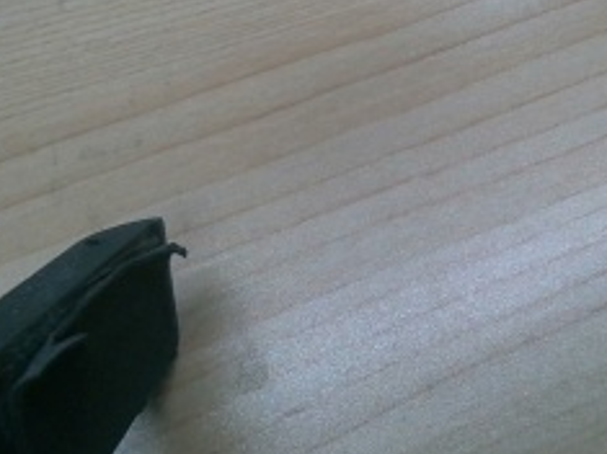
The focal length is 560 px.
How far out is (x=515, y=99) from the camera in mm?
114

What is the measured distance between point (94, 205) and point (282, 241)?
0.126ft

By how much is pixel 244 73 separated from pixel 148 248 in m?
0.057

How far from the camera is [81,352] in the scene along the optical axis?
69 mm

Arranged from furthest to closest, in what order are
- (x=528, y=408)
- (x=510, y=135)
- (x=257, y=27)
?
(x=257, y=27) > (x=510, y=135) > (x=528, y=408)

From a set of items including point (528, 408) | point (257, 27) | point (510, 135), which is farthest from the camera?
point (257, 27)

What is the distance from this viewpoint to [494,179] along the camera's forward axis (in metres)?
0.107

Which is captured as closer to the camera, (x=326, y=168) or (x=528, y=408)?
(x=528, y=408)

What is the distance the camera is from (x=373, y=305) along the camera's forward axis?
0.100m

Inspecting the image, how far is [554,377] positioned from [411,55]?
7.4cm

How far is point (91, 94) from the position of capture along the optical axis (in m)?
0.129

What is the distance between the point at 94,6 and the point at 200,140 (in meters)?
0.049

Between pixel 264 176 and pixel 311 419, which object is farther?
pixel 264 176

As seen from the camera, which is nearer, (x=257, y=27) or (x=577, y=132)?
(x=577, y=132)

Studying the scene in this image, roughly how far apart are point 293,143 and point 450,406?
5.9cm

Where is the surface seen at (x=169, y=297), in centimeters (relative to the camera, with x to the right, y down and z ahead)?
(-2.0, 1.1, 8.8)

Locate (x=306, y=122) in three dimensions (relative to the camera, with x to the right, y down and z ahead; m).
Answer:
(0.001, -0.022, 0.118)

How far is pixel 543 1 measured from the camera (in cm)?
12.4

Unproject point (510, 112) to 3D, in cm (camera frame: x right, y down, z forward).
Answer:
(4.4, -2.4, 11.3)

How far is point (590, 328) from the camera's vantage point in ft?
0.304

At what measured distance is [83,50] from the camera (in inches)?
5.29

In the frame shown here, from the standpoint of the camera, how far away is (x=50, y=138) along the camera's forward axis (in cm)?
12.5

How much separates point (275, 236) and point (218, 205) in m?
0.013
